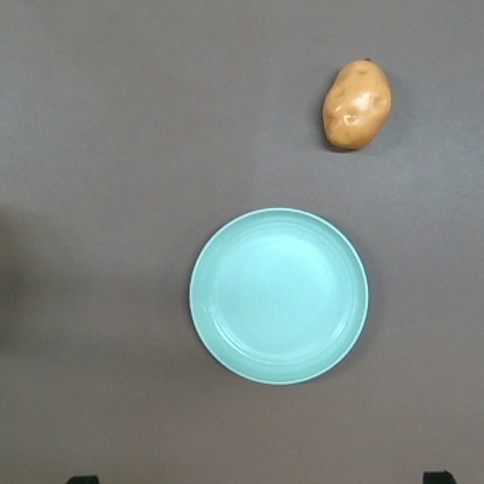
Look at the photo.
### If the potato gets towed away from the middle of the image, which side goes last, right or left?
Left.

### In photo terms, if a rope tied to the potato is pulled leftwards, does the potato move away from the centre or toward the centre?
Toward the centre.

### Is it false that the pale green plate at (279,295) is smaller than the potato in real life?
Yes.

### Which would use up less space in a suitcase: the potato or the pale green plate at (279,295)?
The potato.

